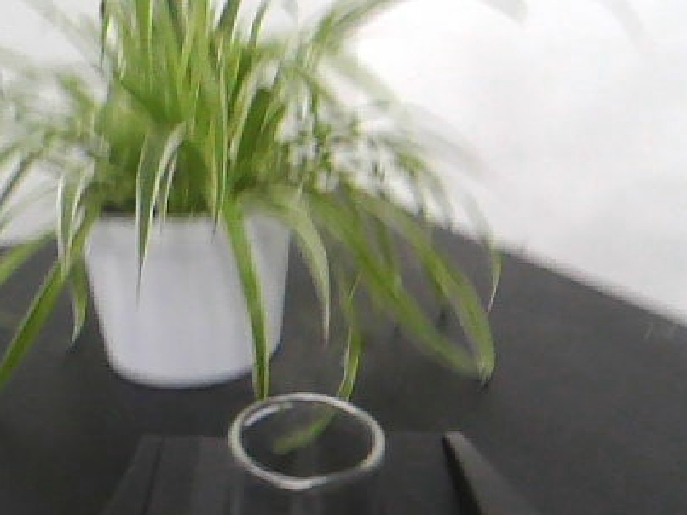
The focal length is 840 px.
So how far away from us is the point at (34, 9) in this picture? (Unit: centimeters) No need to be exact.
about 90 cm

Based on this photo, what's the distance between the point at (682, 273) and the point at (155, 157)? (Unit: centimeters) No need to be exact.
about 49 cm

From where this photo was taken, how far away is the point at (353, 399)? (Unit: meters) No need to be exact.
about 0.61 m

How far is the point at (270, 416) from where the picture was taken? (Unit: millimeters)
about 114 mm

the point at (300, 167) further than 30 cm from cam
yes

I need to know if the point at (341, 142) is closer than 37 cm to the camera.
no

